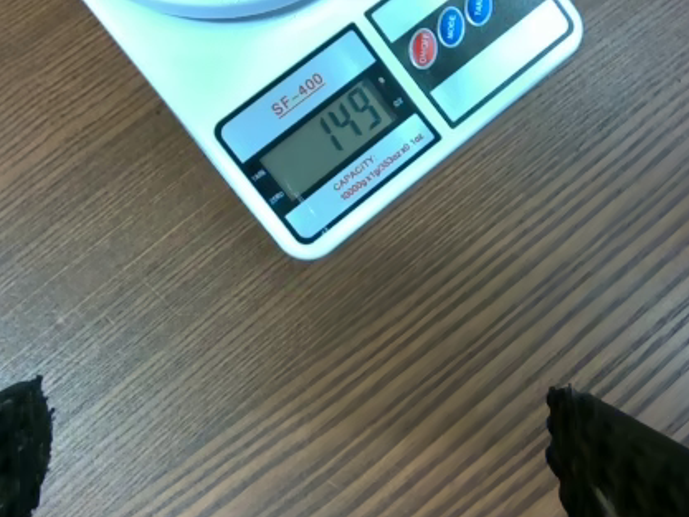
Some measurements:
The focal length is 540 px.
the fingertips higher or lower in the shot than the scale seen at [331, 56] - Lower.
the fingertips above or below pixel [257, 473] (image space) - Above.
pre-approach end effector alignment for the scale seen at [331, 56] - 1cm right, 4cm up.
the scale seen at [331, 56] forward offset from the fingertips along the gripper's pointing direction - 14cm.
